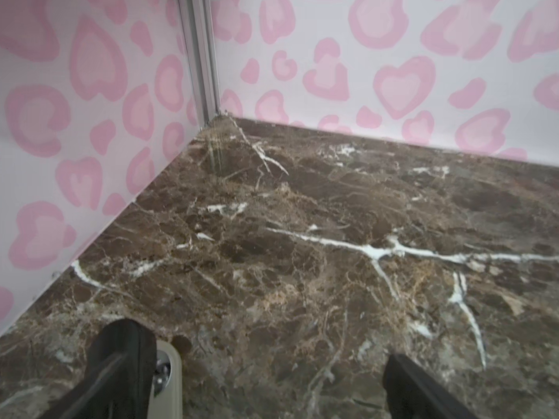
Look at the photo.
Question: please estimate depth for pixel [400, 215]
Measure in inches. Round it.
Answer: Approximately 11 inches.

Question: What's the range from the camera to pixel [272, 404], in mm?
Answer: It's about 161 millimeters away.

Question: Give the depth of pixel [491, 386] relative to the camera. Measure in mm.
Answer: 175 millimeters.

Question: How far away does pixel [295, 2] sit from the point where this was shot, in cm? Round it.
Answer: 34 centimeters from the camera.

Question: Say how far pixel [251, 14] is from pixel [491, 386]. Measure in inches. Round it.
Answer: Straight line: 17 inches.

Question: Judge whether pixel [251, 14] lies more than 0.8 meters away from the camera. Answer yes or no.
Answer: no

